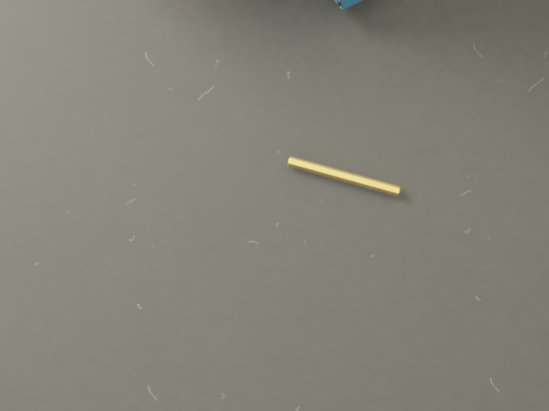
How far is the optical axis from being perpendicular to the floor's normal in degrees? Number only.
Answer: 85
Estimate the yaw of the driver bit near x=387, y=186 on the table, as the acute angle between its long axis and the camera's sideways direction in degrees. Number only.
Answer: 16
